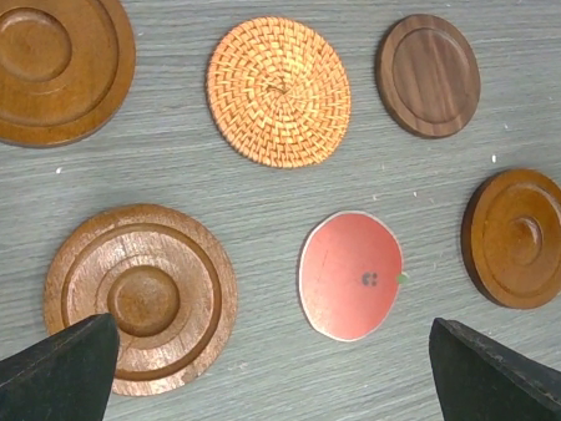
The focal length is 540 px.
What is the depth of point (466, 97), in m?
0.400
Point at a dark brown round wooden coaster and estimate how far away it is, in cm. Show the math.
Pixel: (426, 60)
Edges: (428, 15), (428, 137)
Span in pixels = 137 − 15 = 122 px
True span ≈ 8.9 cm
Distance from the camera = focal length × true span ÷ span in pixels = 540 × 8.9 ÷ 122 = 39.4 cm
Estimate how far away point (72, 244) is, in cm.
29.3
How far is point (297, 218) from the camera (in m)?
0.354
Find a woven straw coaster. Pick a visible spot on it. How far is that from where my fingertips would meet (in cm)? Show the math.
Where the fingertips would meet: pixel (269, 324), depth ≈ 14.9 cm
Woven straw coaster: pixel (279, 94), depth ≈ 34.4 cm
Forward = object depth − fingertip depth = 34.4 − 14.9 = 19.5 cm
Right of the fingertips ≈ 0.2 cm
Down from the fingertips ≈ -12.3 cm
Total distance = √(forward² + right² + down²) = √(19.5² + 0.2² + (-12.3)²) = 23.1 cm
